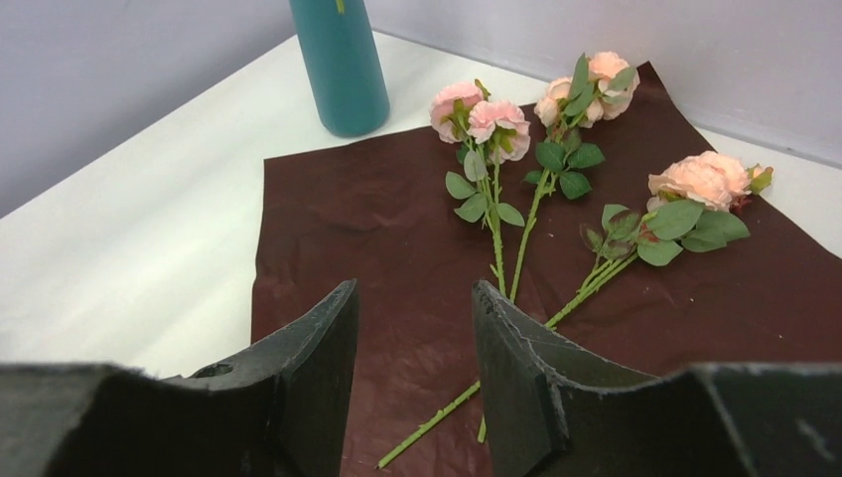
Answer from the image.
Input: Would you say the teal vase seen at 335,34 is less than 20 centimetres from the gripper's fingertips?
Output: no
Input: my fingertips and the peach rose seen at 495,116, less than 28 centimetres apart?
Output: no
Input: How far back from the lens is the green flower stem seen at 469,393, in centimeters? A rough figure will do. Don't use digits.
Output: thirty-six centimetres
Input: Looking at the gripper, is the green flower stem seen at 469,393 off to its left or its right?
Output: right
